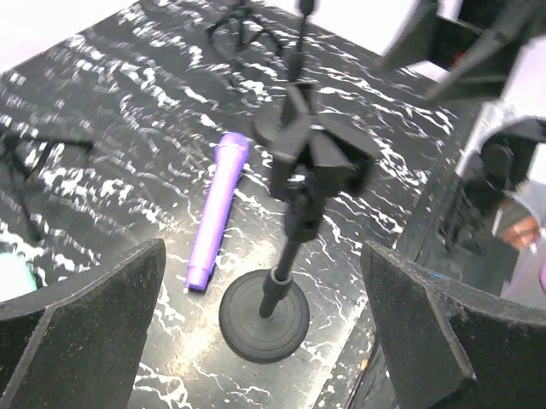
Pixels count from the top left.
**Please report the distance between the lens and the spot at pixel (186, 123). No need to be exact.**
22 inches

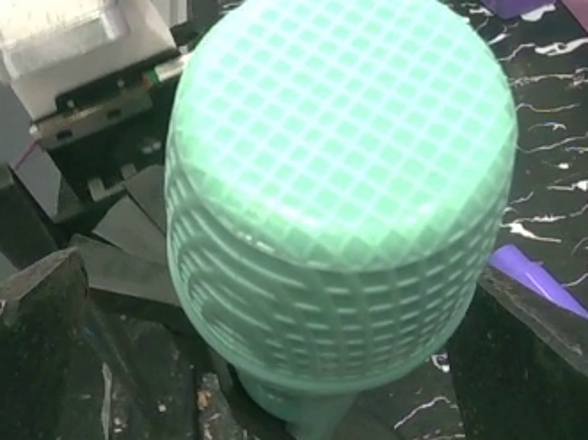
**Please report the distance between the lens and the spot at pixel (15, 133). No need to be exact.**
27 inches

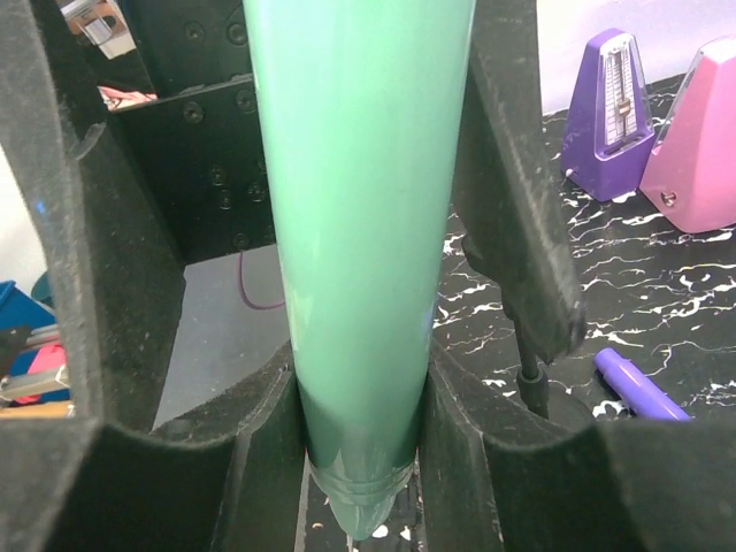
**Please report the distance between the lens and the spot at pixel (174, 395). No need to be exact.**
27 inches

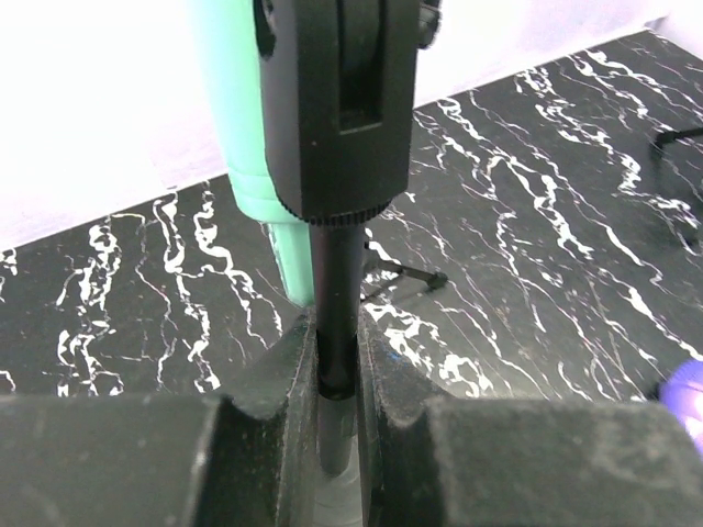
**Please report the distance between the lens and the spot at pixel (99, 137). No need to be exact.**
16 inches

